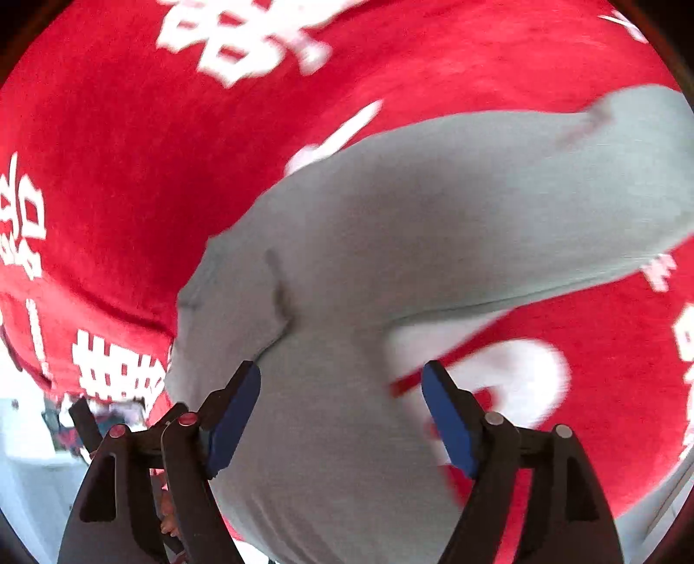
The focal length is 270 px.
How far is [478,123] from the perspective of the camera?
129 mm

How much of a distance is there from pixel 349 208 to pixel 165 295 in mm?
351

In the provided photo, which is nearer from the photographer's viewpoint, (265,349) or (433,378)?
(433,378)

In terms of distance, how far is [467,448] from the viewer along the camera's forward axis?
2.57 inches

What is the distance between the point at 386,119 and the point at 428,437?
235 millimetres

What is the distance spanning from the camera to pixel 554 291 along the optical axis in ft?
0.352

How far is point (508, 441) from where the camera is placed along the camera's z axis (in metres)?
0.060

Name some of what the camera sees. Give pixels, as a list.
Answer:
- red cloth (130,130)

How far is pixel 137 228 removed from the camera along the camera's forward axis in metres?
0.258

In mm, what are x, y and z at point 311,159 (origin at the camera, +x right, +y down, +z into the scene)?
(-29, -132, 235)

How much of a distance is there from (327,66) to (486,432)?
319 mm

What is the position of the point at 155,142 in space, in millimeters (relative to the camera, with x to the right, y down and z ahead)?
(-192, -158, 192)

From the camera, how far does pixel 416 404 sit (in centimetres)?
14.4

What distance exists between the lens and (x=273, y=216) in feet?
0.785

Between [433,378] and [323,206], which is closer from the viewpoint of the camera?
[433,378]

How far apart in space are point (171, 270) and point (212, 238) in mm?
92

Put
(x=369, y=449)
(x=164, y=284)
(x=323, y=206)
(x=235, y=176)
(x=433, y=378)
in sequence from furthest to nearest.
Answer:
(x=164, y=284)
(x=235, y=176)
(x=323, y=206)
(x=369, y=449)
(x=433, y=378)

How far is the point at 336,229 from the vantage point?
193 mm
